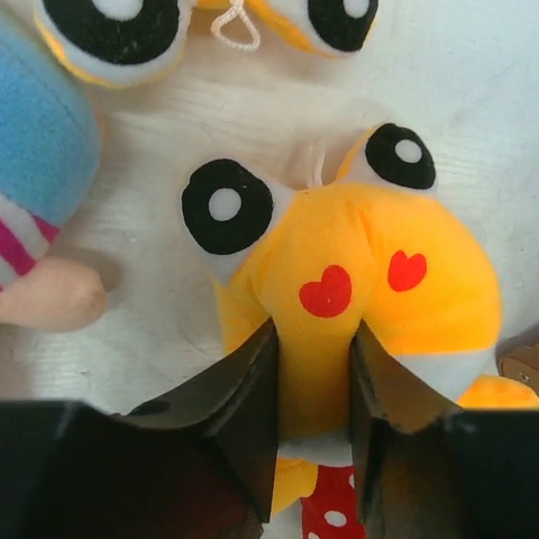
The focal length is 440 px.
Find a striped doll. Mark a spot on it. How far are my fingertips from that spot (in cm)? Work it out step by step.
Where the fingertips would meet: at (319, 325), depth ~ 14.9 cm
Striped doll: at (38, 134), depth ~ 10.4 cm
Ahead = object depth - fingertip depth = 10.4 - 14.9 = -4.5 cm
Right of the fingertips ~ -6.5 cm
Down from the fingertips ~ -5.1 cm
Total distance = sqrt(ahead**2 + right**2 + down**2) = sqrt((-4.5)**2 + (-6.5)**2 + (-5.1)**2) = 9.4 cm
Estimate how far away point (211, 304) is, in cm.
18.3
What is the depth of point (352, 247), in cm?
13.1
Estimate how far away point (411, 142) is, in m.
0.164
